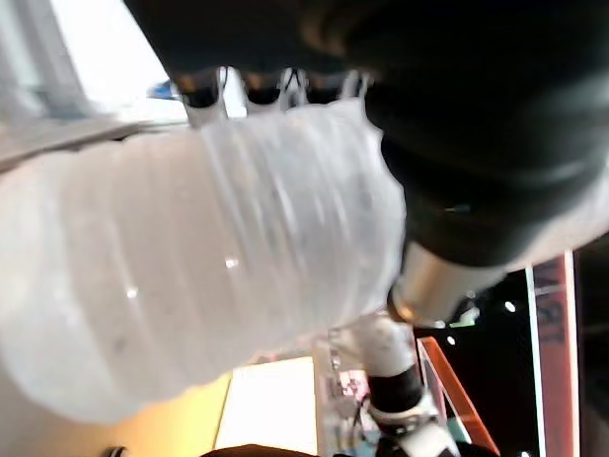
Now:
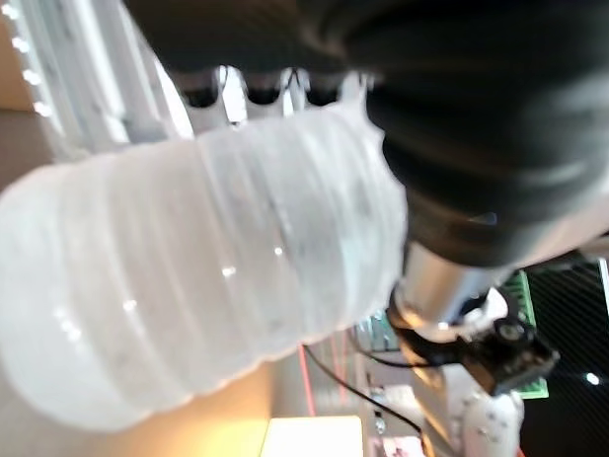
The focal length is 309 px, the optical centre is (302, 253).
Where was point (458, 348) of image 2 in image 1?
hidden
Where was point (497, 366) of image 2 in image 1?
hidden
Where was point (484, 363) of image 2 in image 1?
hidden
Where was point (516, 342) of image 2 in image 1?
hidden
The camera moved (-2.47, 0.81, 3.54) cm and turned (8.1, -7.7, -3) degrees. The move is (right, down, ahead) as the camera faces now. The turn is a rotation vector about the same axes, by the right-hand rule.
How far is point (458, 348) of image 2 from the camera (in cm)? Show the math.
Match in image 1: hidden, so can't triangulate
Depth ~ 20.0 cm
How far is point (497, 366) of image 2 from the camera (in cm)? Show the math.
Match in image 1: hidden, so can't triangulate
Depth ~ 17.9 cm
